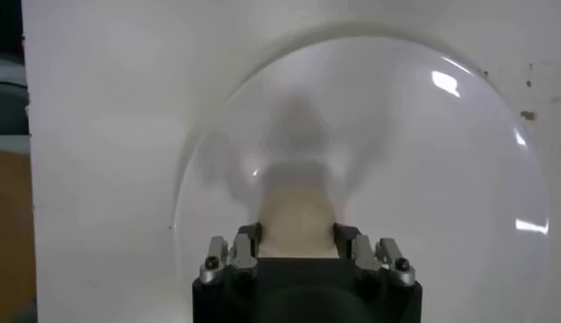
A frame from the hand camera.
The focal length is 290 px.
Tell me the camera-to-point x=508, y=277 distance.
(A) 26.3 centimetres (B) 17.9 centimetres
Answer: A
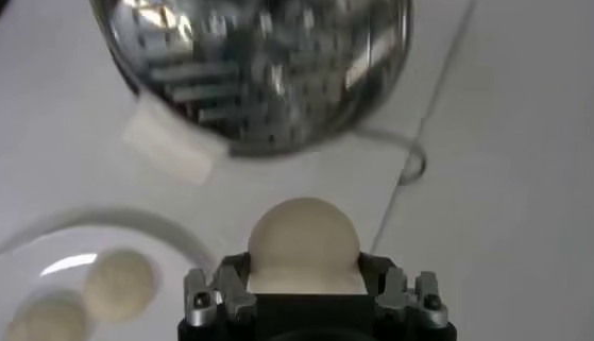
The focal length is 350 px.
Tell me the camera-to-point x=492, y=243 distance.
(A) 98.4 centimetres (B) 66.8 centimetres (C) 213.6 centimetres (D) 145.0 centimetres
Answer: B
